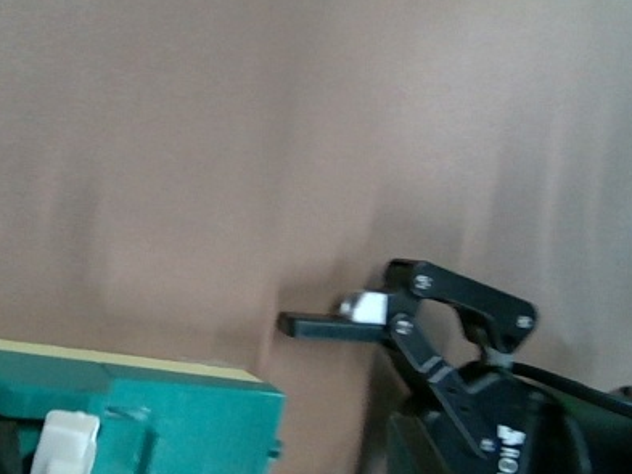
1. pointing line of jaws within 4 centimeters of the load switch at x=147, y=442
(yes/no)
Yes.
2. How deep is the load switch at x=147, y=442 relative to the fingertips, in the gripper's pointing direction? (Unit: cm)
~2.1 centimeters.
